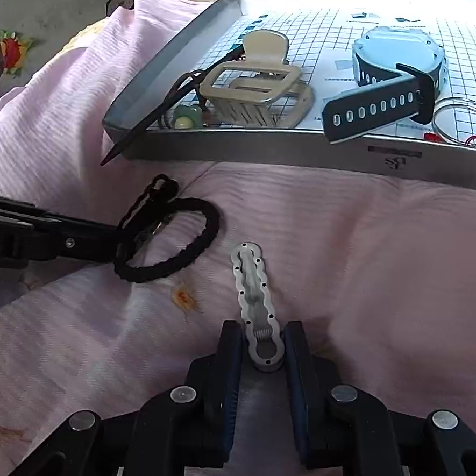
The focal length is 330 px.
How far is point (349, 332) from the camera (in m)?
0.107
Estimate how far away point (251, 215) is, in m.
0.149
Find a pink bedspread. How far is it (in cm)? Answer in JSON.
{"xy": [455, 303], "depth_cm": 10.2}
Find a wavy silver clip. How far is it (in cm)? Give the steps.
Pixel: (254, 298)
Endpoints: (240, 310), (273, 303)
Size in pixels = sqrt((273 - 240)^2 + (310 - 303)^2) = 34 px
Actual size: about 1.2 cm
Depth = focal length * actual size / size in pixels = 330 * 1.2 / 34 = 11.6 cm
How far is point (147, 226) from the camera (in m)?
0.158
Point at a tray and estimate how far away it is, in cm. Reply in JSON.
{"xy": [375, 153], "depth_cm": 13.4}
